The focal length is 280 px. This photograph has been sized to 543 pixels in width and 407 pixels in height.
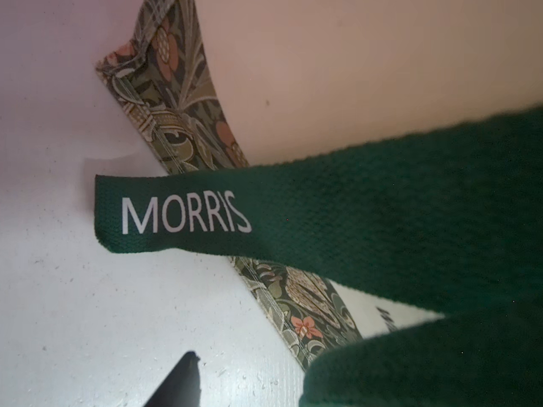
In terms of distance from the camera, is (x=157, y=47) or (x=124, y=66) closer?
(x=157, y=47)

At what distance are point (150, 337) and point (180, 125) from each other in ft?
0.396

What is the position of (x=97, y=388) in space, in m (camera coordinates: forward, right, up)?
(0.154, -0.095, -0.095)

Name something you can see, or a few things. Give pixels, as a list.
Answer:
- green handle (440, 222)

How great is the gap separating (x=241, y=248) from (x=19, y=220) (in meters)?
0.112

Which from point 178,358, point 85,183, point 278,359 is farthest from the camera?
point 278,359

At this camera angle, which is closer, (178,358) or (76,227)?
(76,227)

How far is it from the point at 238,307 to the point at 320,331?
6.2 cm

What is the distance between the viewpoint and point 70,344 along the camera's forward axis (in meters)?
0.148

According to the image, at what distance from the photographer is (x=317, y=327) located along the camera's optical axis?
177 millimetres

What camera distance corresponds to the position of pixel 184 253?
18.3 cm

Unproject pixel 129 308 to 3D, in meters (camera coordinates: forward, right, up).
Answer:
(0.164, -0.082, -0.057)

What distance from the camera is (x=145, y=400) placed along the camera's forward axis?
168 mm

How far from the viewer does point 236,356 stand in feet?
0.665

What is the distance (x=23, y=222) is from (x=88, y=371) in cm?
8.0

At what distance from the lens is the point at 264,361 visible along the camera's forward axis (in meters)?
0.216

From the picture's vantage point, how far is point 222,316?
197mm

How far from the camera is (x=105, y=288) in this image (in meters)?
0.158
